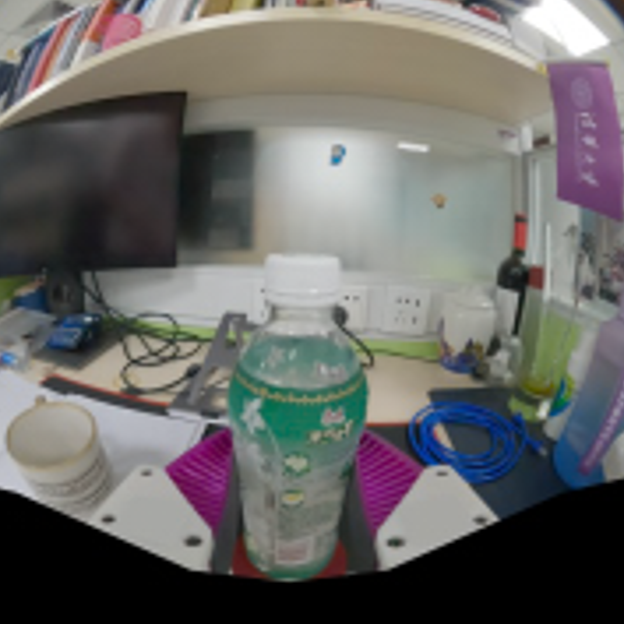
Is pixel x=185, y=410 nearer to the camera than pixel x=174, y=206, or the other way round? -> pixel x=185, y=410
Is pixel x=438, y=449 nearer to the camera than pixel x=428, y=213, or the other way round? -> pixel x=438, y=449
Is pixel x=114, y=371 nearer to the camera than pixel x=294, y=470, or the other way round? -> pixel x=294, y=470
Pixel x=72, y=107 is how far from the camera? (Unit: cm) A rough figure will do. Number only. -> 32
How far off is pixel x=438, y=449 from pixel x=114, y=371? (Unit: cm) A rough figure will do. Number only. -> 47
